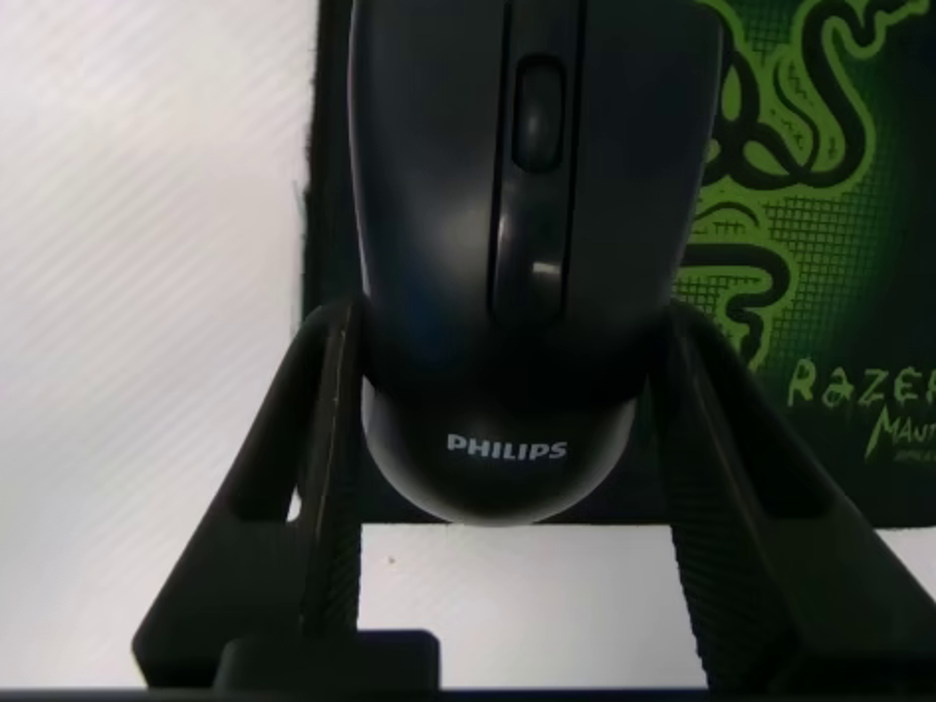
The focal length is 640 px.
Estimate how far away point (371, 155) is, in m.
0.097
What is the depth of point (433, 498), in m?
0.119
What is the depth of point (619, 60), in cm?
9.1
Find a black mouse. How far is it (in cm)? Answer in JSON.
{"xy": [536, 90], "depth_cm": 9.1}
